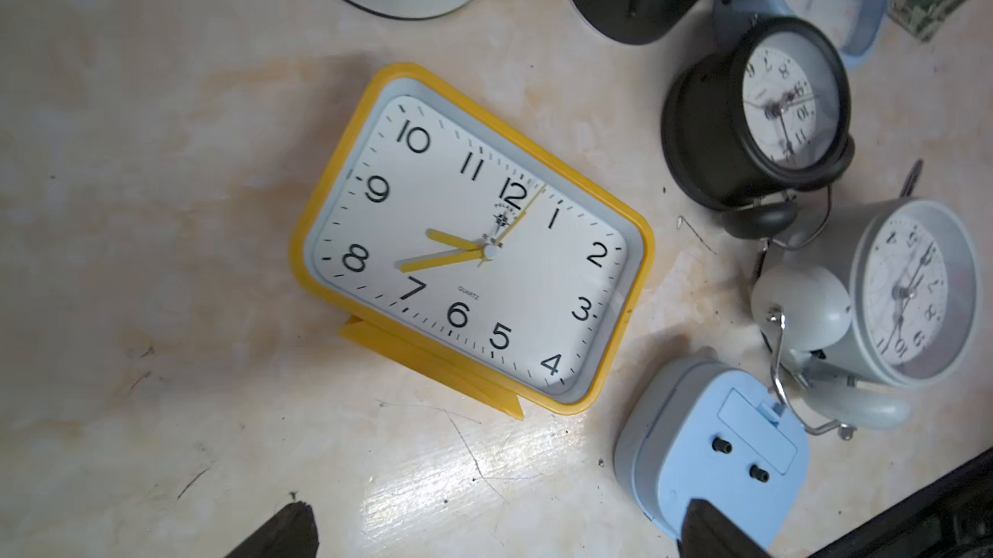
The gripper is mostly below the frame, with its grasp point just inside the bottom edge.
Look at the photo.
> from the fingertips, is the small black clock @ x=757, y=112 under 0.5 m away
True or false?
true
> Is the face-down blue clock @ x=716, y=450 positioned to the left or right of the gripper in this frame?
right
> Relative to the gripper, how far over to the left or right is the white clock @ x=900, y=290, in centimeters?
right by 23.2 cm
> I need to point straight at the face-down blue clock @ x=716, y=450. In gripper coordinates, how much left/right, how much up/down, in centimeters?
right by 11.5 cm, down by 6.0 cm
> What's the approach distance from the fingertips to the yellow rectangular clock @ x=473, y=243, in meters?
about 0.104 m
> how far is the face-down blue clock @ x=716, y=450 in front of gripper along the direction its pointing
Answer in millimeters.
about 81 mm
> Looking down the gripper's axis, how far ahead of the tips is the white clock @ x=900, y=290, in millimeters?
about 135 mm
